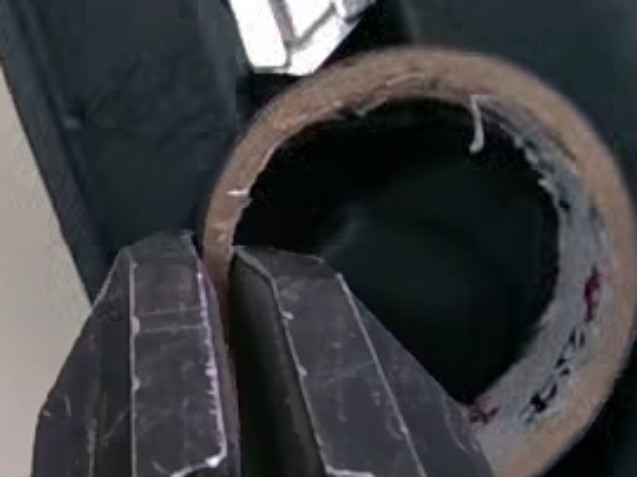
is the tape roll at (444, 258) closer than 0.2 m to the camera yes
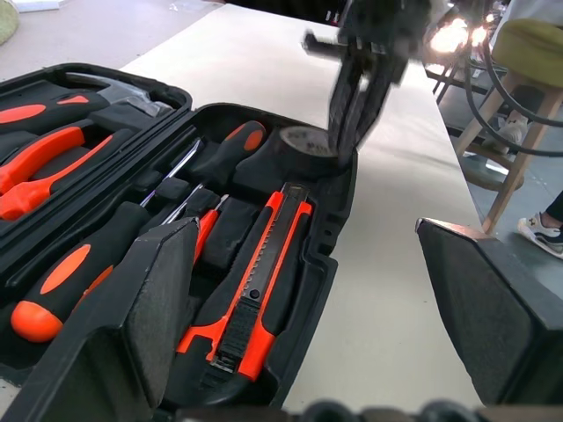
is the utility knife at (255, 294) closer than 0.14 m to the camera no
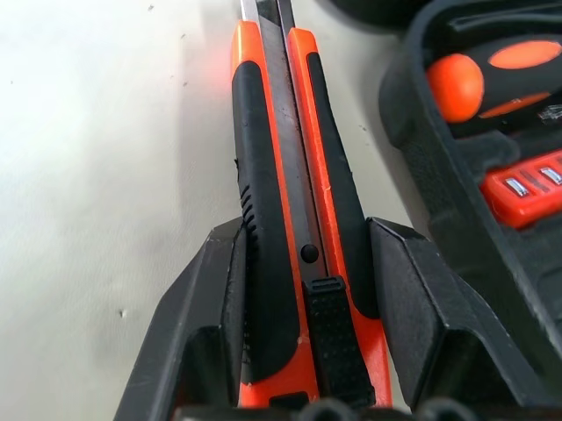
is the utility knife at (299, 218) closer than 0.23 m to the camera yes
